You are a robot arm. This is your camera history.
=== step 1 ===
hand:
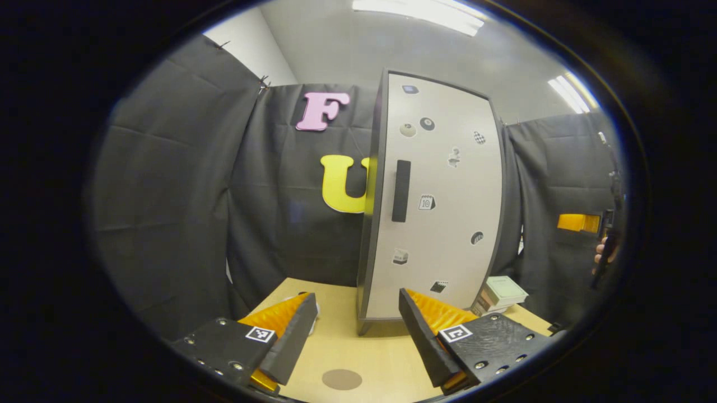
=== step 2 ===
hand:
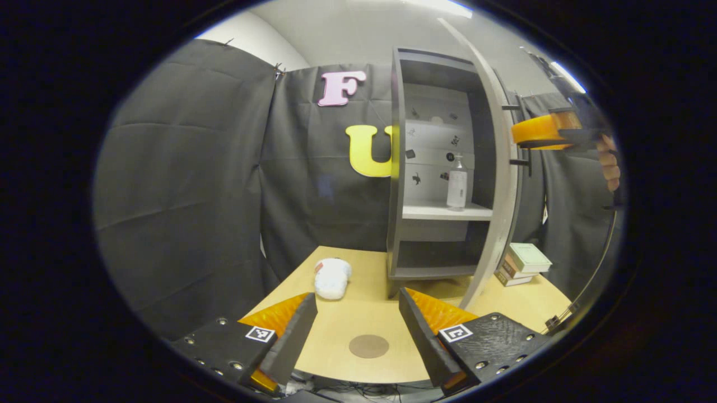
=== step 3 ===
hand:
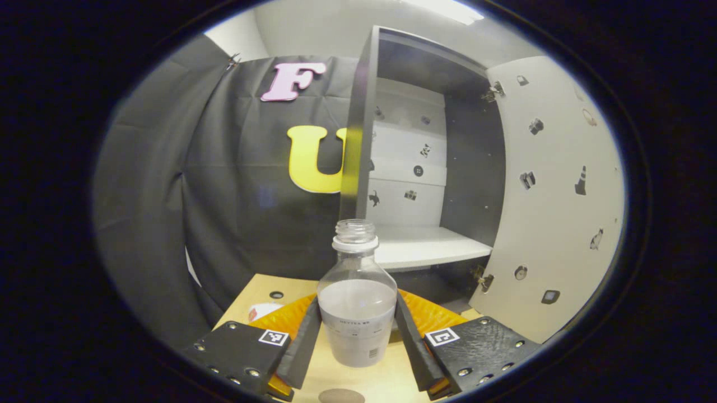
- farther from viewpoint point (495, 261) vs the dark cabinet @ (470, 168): dark cabinet @ (470, 168)
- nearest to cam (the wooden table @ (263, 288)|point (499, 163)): point (499, 163)
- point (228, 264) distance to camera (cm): 61
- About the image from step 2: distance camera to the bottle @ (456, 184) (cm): 48
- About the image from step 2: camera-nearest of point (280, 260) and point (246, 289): point (246, 289)
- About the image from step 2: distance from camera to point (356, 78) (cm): 83
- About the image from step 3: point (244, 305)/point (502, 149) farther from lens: point (244, 305)
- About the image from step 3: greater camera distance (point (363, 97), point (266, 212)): point (266, 212)
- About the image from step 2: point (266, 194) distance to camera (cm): 91
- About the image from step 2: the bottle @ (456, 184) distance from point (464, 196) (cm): 5
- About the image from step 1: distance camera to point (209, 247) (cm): 60
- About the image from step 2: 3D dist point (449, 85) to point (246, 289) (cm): 153
